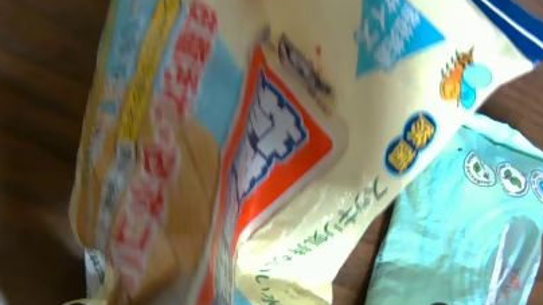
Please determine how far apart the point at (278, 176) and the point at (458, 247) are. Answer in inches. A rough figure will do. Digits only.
3
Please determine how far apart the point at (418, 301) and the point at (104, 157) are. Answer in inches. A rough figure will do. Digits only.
5
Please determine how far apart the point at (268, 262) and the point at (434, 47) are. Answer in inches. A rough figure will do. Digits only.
3
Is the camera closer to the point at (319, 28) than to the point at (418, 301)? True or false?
true
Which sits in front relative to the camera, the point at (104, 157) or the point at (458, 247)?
point at (104, 157)
